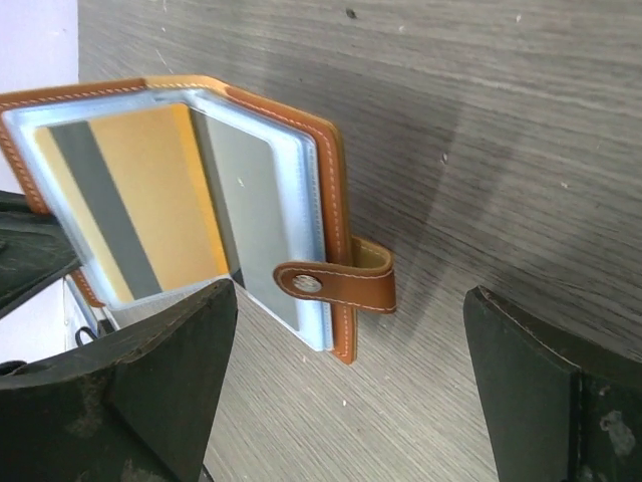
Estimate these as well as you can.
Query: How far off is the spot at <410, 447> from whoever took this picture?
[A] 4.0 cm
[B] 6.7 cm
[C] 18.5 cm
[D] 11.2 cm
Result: C
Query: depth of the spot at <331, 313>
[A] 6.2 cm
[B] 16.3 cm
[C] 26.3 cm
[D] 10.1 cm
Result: B
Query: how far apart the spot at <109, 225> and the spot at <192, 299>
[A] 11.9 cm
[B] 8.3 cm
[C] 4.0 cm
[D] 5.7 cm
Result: B
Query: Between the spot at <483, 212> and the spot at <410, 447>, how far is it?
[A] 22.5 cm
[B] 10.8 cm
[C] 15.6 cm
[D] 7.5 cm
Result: B
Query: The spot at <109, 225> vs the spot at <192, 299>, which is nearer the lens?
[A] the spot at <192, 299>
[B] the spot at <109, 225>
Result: A
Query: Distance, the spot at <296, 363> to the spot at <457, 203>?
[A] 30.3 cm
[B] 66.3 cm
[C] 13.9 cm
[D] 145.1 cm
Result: C
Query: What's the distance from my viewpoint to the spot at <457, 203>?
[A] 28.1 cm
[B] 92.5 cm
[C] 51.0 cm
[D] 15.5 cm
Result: D
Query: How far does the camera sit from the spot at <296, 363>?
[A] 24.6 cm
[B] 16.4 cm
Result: A
